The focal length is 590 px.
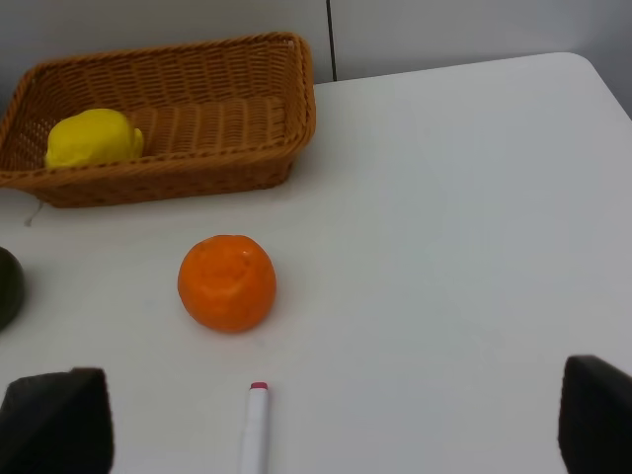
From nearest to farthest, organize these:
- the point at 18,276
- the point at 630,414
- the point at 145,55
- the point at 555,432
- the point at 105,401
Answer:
the point at 630,414 < the point at 105,401 < the point at 555,432 < the point at 18,276 < the point at 145,55

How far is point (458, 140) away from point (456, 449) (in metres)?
0.307

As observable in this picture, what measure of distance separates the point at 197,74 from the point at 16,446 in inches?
23.48

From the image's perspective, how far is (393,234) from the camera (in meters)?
0.505

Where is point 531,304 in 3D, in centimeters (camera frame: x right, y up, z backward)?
(16.1, -4.7, -44.3)

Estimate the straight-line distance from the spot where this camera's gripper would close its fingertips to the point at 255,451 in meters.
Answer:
0.281

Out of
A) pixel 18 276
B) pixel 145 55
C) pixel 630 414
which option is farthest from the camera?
pixel 145 55

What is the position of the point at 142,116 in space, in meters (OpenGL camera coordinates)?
(-0.189, 0.138, -0.659)

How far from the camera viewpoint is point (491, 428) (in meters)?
0.385

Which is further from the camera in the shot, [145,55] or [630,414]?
[145,55]

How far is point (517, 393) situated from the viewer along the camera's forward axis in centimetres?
39.8

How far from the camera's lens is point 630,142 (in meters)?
0.547

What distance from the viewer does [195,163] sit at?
48.0 cm

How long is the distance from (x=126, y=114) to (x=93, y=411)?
1.982ft

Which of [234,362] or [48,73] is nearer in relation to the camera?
[234,362]

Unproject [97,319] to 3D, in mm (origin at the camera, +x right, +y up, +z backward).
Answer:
(-173, -63, -479)

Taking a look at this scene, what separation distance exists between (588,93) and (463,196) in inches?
7.67

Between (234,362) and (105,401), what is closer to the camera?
(105,401)

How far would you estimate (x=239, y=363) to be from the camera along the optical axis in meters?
0.437

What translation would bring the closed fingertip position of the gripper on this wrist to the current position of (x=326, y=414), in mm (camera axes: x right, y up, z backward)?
(4, -86, -283)

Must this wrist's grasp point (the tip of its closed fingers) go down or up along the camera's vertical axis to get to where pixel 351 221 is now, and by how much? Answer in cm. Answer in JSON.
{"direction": "up", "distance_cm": 4.8}

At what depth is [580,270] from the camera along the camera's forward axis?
45.9 cm

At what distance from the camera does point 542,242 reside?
1.577 feet

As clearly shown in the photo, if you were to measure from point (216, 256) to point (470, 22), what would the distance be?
40.2 cm

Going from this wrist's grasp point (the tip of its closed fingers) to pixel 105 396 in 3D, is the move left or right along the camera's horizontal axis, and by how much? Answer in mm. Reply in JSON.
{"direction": "left", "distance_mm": 46}

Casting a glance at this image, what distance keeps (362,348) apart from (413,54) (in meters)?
0.384

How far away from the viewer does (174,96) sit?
2.160 feet
